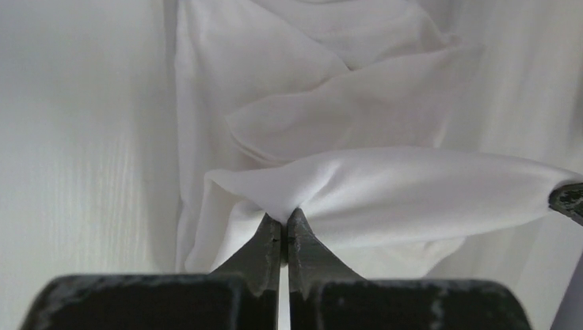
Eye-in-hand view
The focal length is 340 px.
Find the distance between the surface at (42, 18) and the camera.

18 centimeters

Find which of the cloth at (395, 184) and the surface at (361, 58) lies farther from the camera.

the surface at (361, 58)

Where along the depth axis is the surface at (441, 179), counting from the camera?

19 centimeters

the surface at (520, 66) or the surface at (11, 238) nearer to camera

the surface at (11, 238)

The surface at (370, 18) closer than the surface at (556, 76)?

yes

